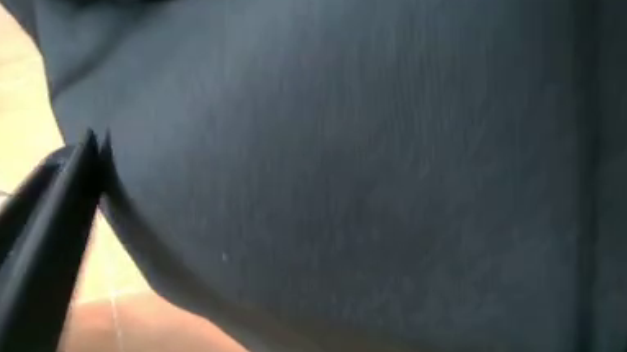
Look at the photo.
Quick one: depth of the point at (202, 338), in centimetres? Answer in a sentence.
The depth is 105.9 cm.
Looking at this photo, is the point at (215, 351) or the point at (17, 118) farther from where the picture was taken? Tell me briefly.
Looks like the point at (17, 118).
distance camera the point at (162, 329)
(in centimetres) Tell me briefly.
Approximately 106.4 cm.
